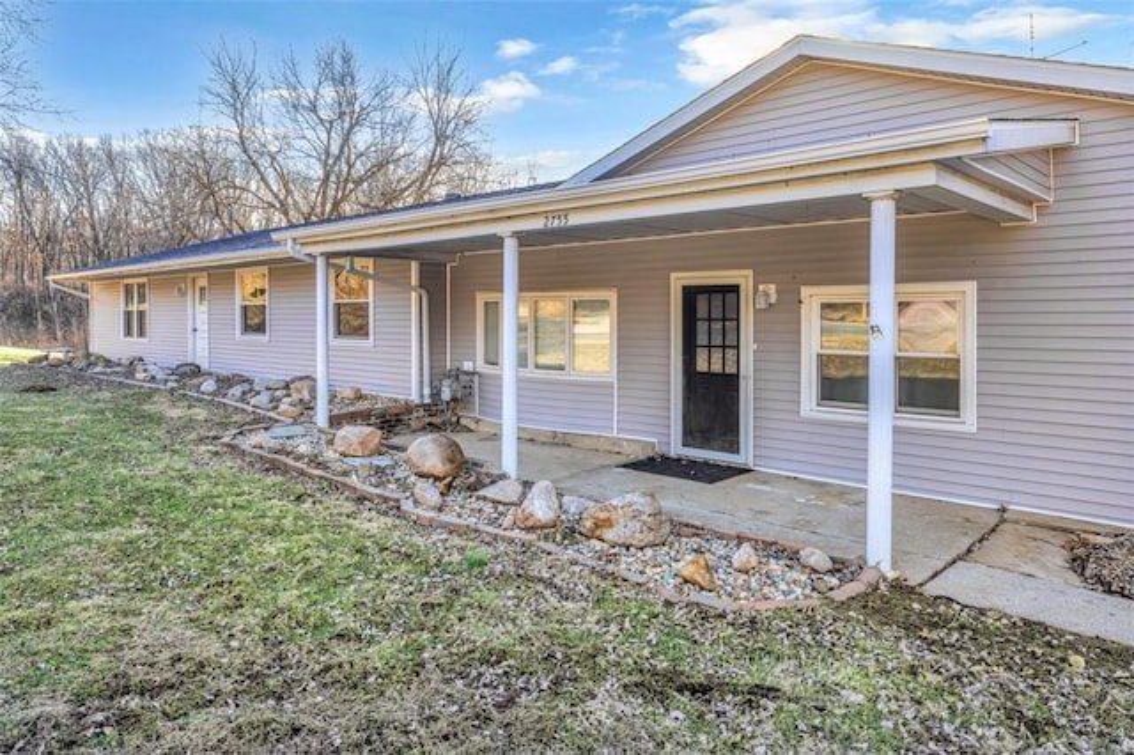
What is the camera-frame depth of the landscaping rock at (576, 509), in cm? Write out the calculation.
Opposite edges: (560, 502), (596, 502)
True size across the view ≈ 28.4 cm
Size in pixels = 596 − 560 = 36 px
Focal length ≈ 710 px
Distance = focal length × true size / size in pixels = 710 × 28.4 / 36 = 560.1 cm
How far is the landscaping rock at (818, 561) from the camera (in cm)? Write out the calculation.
Opposite edges: (799, 553), (833, 566)
True size across the view ≈ 23.5 cm
Size in pixels = √((833 − 799)² + (566 − 553)²) = 36 px
Distance = focal length × true size / size in pixels = 710 × 23.5 / 36 = 463.5 cm
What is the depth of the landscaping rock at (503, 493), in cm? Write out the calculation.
Opposite edges: (477, 490), (522, 499)
True size across the view ≈ 37.9 cm
Size in pixels = √((522 − 477)² + (499 − 490)²) = 46 px
Distance = focal length × true size / size in pixels = 710 × 37.9 / 46 = 585.0 cm
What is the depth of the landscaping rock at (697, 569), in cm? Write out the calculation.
Opposite edges: (701, 552), (701, 589)
True size across the view ≈ 21.7 cm
Size in pixels = 589 − 552 = 37 px
Distance = focal length × true size / size in pixels = 710 × 21.7 / 37 = 416.4 cm
